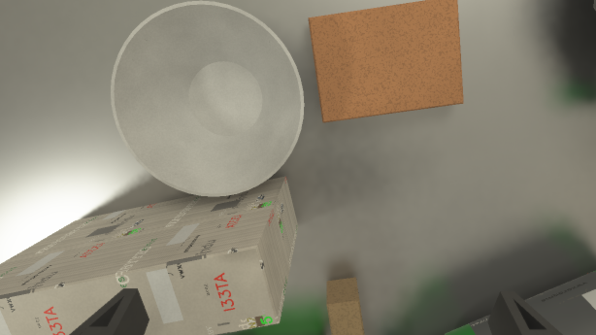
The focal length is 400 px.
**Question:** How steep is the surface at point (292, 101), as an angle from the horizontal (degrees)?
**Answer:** 57°

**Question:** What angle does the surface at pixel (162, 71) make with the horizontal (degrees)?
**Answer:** 55°

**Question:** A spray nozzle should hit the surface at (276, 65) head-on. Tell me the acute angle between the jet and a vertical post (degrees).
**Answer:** 56°

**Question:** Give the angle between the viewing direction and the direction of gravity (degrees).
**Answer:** 14°

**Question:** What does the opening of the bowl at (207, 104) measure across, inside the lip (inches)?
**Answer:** 3.4 in

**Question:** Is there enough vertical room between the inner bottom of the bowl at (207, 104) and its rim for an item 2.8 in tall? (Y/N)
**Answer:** N

